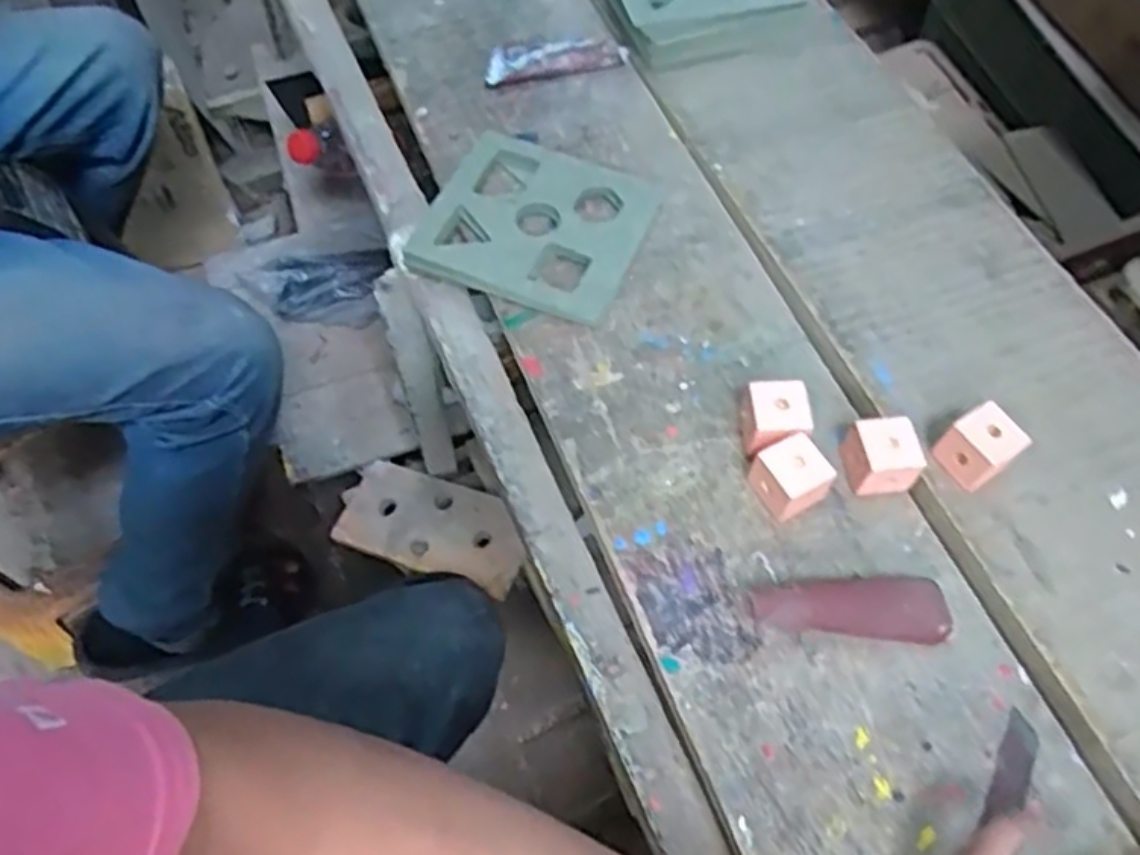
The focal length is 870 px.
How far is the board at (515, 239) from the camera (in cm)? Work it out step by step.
Edges: (436, 196), (633, 259)
True span ≈ 13.6 cm
Span in pixels = √((633 − 436)² + (259 − 196)²) = 207 px
Depth = focal length × true span / span in pixels = 870 × 13.6 / 207 = 57.2 cm
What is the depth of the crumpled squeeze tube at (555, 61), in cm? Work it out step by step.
Edges: (484, 74), (628, 51)
True span ≈ 11.0 cm
Span in pixels = √((628 − 484)² + (74 − 51)²) = 146 px
Depth = focal length × true span / span in pixels = 870 × 11.0 / 146 = 65.5 cm
